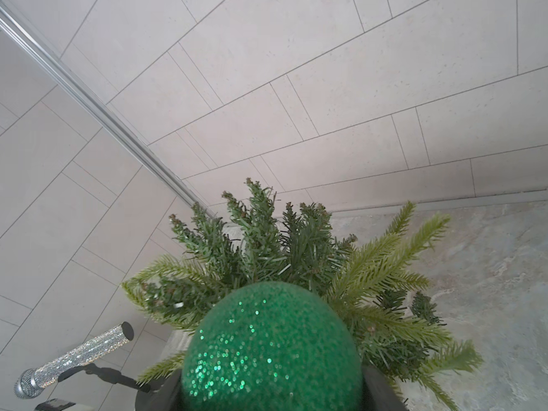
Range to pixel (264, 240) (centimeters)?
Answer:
20.6 centimeters
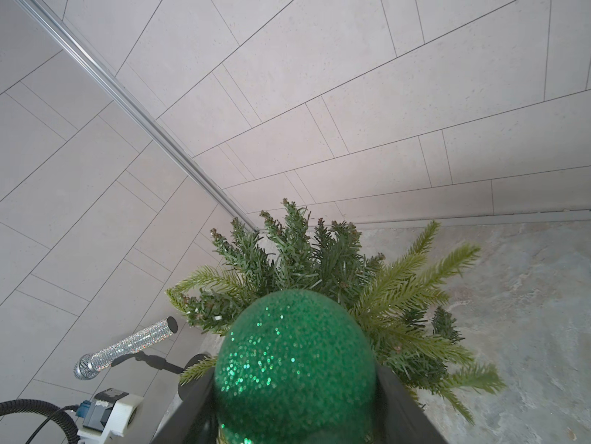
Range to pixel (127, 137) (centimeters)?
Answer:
69.2 centimeters
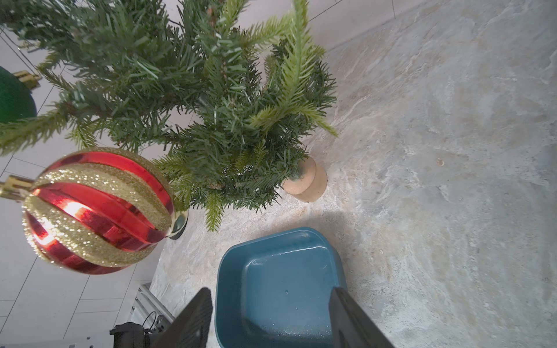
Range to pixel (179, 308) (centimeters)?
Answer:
55.1 centimeters
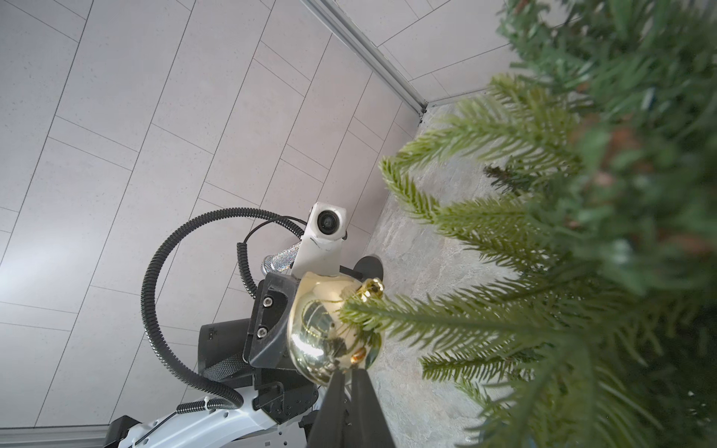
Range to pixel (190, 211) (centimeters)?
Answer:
57.9 centimeters
